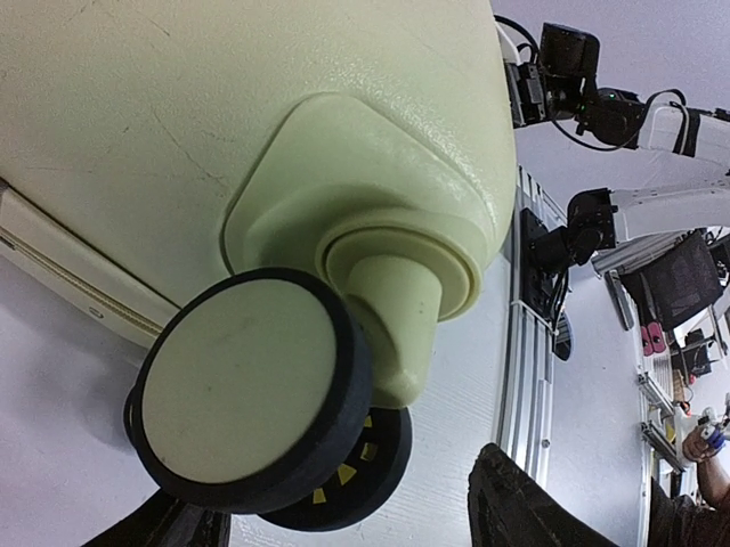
1. What's the distance from my viewpoint to the black-and-cream wheel at (245, 388)?
~0.065m
2. Straight-line distance, the black-and-cream wheel at (245, 388) to the surface at (460, 27)?
~0.116m
3. By what amount is the surface at (606, 344) deeper than the surface at (319, 187)?
~0.553m
4. Compute the depth of the surface at (49, 411) in camera coordinates.
~0.173m
5. Next, the distance between the surface at (319, 187) and the surface at (418, 152).
~0.025m
